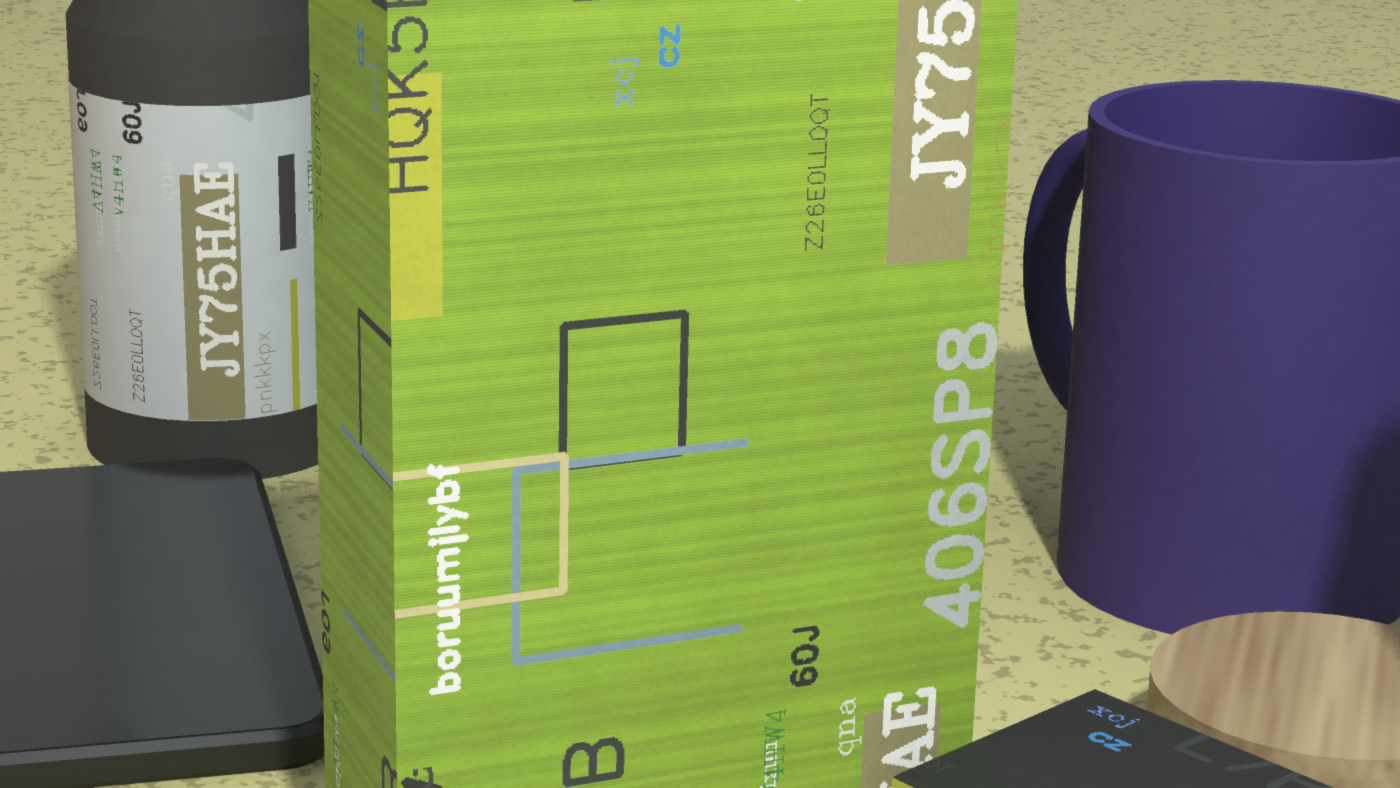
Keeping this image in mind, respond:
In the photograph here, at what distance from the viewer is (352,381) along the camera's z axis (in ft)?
1.276

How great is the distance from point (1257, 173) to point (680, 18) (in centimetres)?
18.5

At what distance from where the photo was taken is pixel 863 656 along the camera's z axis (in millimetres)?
414

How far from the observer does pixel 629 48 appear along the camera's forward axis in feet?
1.210

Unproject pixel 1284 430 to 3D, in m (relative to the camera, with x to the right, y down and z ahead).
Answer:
(0.114, 0.007, 0.536)

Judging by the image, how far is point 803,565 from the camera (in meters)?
0.405

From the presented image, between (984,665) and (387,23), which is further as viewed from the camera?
(984,665)

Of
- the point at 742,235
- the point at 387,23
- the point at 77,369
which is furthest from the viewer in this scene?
the point at 77,369

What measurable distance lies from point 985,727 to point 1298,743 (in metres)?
0.072

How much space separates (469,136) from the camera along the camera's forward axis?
36.4 cm

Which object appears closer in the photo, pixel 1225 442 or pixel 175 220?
pixel 1225 442

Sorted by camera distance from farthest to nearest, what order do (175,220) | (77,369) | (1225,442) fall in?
1. (77,369)
2. (175,220)
3. (1225,442)

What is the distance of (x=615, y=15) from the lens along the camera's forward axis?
1.203ft

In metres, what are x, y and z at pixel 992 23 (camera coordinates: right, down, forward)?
(0.041, -0.052, 0.390)

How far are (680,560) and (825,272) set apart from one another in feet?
0.152

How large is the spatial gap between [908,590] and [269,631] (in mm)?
160

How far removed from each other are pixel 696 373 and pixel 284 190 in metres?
0.242

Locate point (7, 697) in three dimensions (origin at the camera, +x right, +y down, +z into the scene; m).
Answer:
(-0.125, 0.055, 0.495)

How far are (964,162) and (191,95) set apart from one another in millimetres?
250

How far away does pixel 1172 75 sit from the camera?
1.067 metres

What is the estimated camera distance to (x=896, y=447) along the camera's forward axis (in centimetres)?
40.5

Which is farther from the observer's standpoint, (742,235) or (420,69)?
(742,235)

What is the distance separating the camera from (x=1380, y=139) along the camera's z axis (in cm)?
57.7
